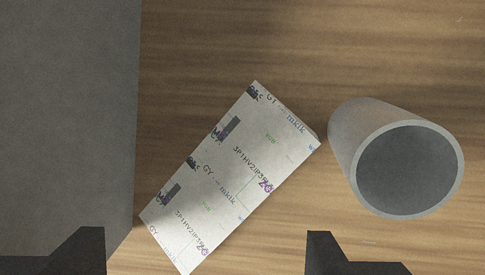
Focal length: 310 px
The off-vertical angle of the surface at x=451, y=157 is 0 degrees.
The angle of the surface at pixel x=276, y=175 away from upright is 67 degrees.
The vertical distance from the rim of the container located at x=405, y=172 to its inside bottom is 2.4 inches.
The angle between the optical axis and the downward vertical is 17 degrees.
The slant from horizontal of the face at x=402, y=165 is 88 degrees.
